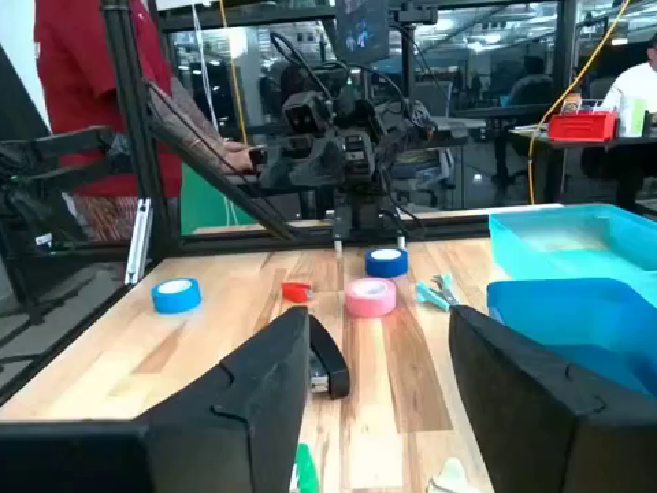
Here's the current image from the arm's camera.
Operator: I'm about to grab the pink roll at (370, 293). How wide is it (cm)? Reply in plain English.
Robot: The breadth of the pink roll at (370, 293) is about 5.9 cm.
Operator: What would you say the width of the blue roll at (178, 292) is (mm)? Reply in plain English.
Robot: The span of the blue roll at (178, 292) from edge to edge is 59 mm.
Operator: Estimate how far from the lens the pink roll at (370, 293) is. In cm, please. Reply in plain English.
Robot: The pink roll at (370, 293) appears at a camera distance of 53.9 cm.
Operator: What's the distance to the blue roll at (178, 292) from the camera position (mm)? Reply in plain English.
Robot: Relative to the camera, the blue roll at (178, 292) sits at a depth of 563 mm.
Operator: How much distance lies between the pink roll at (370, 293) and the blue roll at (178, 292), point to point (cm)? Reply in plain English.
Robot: The pink roll at (370, 293) and the blue roll at (178, 292) sit about 24.4 cm from each other.
